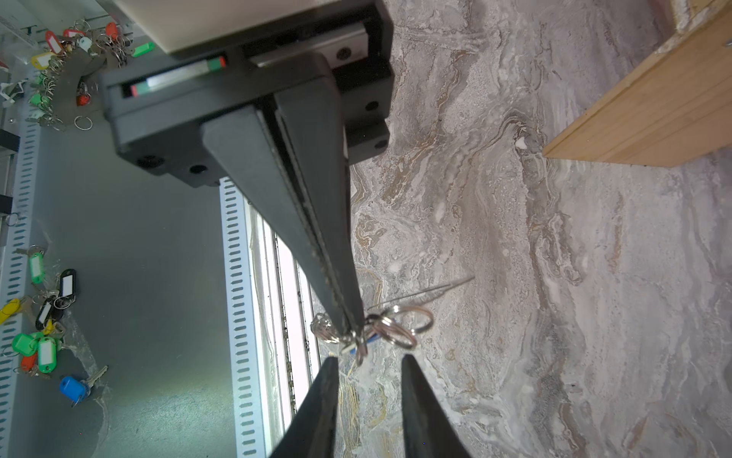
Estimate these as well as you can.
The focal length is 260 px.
**Tell me the horizontal and vertical moves to align the end effector with the keys located at (357, 342).**
Just 0.3 cm left and 0.6 cm up.

**What's the forward offset of the keys located at (357, 342) from the fingertips along the tool axis?**
0.6 cm from the fingertips.

